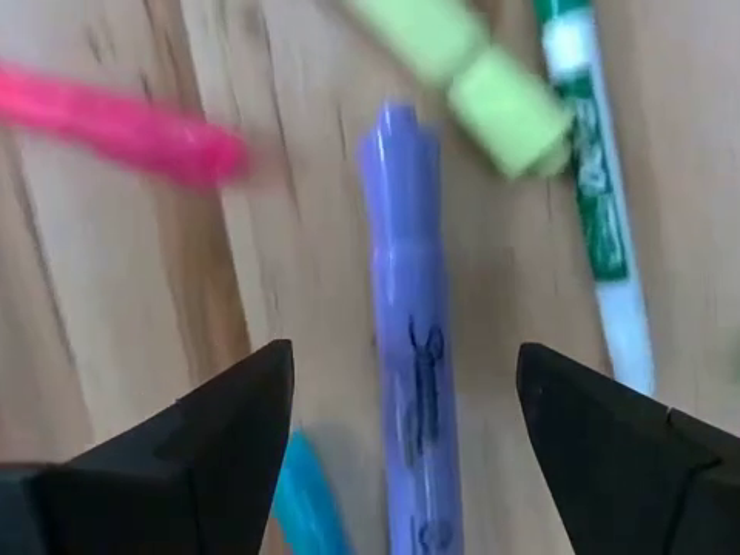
Prompt: To shrink the gap between the purple marker located at <400, 147> and the green-and-white marker located at <625, 332>, which way in the picture should the purple marker located at <400, 147> be slid, right or left? Format: JSON
Response: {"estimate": "right"}

Prompt: If the robot was trying to centre the green-and-white marker located at <625, 332>, did its aim overshoot to the left? Format: JSON
Response: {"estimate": "yes"}

